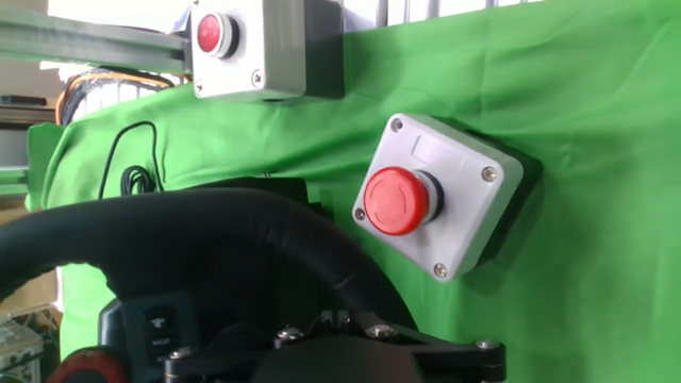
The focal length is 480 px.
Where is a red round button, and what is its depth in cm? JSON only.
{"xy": [396, 192], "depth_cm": 22.9}
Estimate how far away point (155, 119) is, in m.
0.488
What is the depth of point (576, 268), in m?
0.271
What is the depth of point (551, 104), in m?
0.272
